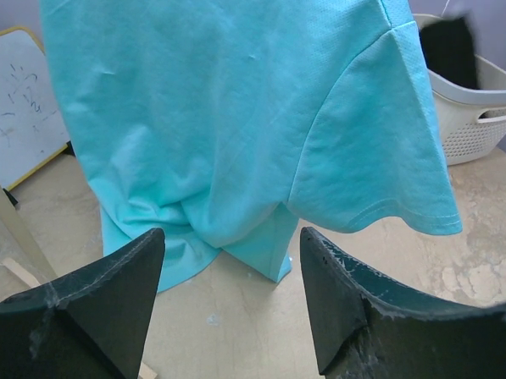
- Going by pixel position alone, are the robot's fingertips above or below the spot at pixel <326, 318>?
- Above.
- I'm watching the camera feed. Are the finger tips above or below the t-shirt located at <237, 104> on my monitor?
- Below.
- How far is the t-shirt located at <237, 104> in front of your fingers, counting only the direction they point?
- 0.173 meters.
